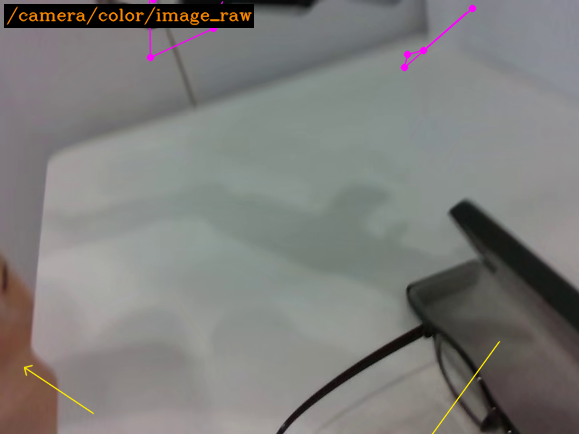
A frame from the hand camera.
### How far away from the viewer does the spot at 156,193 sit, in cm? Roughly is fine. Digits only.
68

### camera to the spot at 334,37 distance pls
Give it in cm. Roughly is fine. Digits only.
87

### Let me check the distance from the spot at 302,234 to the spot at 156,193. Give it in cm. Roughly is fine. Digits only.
22

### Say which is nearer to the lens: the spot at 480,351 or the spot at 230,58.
spot at 480,351

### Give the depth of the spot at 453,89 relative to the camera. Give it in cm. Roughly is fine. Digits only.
73

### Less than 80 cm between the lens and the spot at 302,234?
yes

